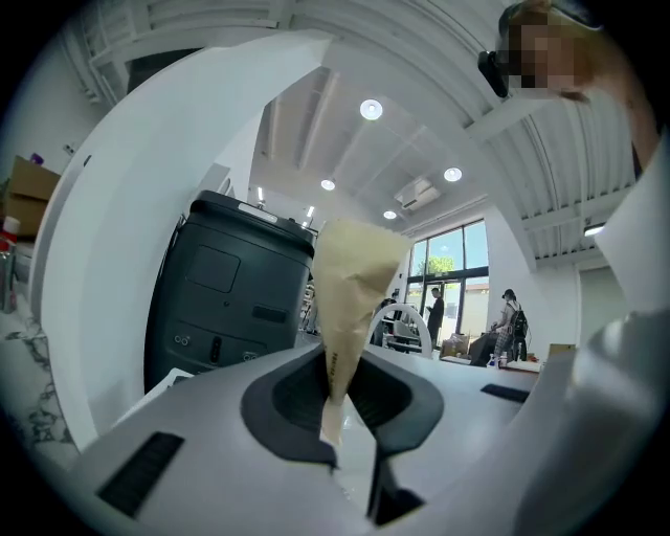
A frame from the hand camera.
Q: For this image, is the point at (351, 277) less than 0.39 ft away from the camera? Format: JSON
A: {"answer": true}
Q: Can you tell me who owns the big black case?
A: No, I can't tell who owns it from the picture.
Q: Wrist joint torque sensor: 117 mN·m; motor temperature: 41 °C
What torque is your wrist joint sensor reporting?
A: It's reporting 117 mN·m.
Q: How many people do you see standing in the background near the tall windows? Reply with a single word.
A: Two
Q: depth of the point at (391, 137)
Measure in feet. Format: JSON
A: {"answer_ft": 11.6}
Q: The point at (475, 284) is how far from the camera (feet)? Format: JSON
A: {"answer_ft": 12.2}
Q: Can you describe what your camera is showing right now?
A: My gripper's dark jaws are around a crumpled beige item in a bright white room, with a large black case nearby, tall windows and people in the background, and someone with a blurred face at the upper right.
